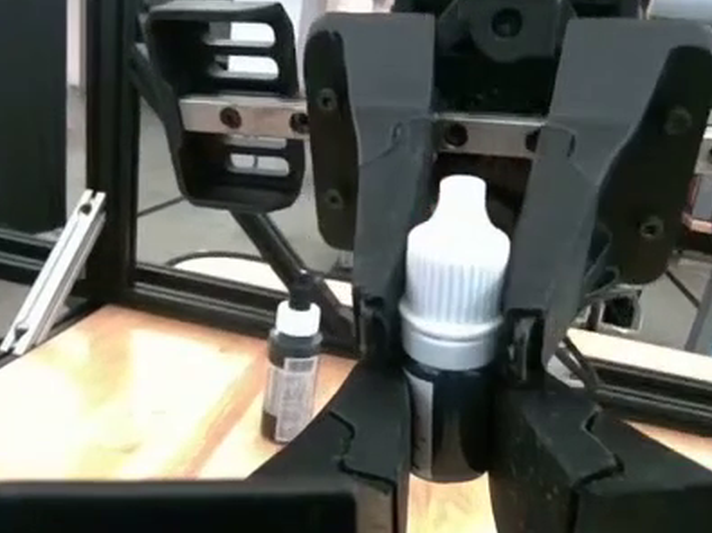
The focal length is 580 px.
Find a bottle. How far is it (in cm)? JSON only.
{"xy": [296, 335], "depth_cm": 37.2}
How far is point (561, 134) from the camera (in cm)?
12.6
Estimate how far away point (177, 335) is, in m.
0.512
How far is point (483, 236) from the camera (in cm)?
9.3
